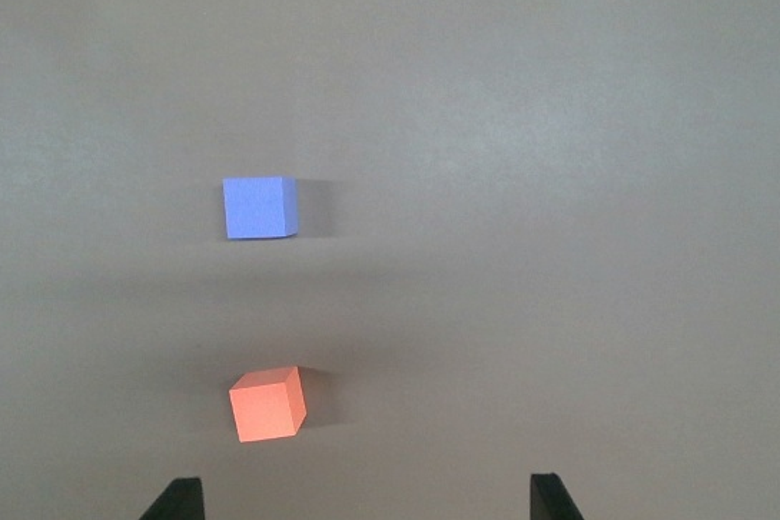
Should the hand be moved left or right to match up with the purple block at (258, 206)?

Left

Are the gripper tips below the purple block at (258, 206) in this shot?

Yes

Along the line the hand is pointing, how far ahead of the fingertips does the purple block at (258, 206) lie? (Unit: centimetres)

40 cm

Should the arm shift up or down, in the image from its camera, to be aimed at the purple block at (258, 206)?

Up

